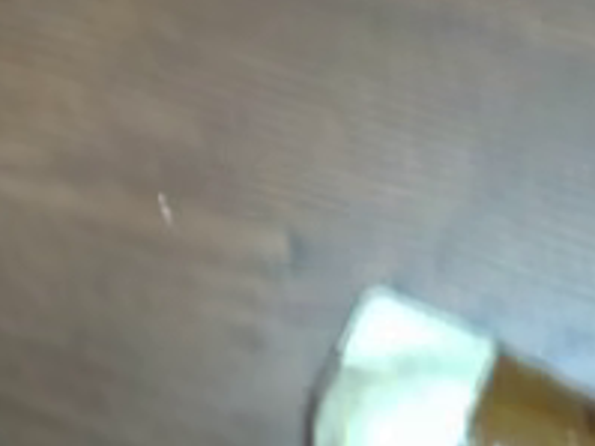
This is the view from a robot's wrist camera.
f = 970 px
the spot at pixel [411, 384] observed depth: 0.309 m.
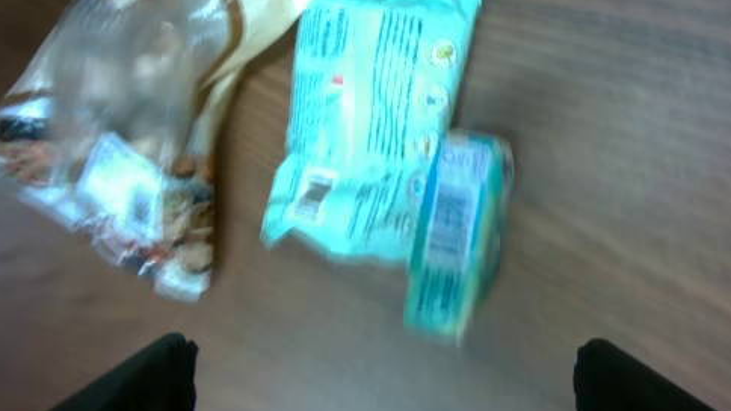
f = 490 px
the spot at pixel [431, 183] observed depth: 0.179 m.
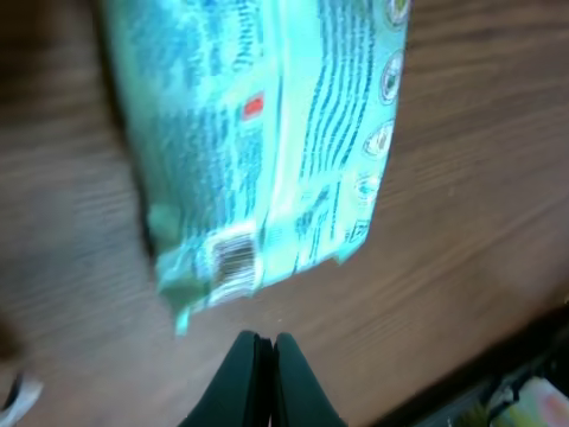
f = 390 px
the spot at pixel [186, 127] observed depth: 0.083 m.
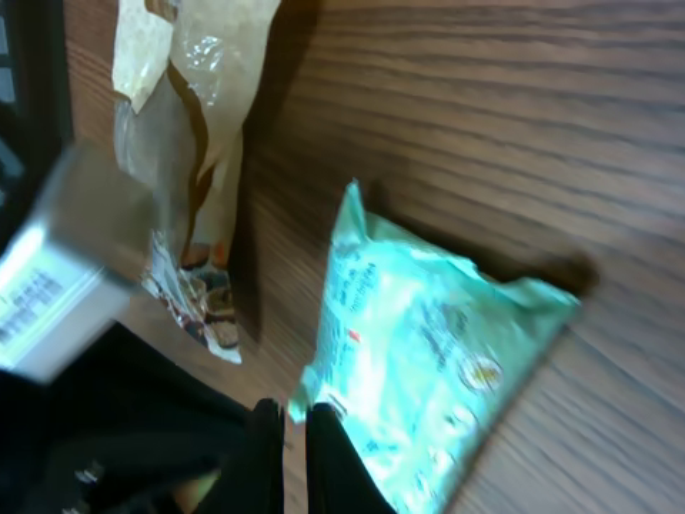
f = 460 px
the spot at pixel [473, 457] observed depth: 0.175 m.
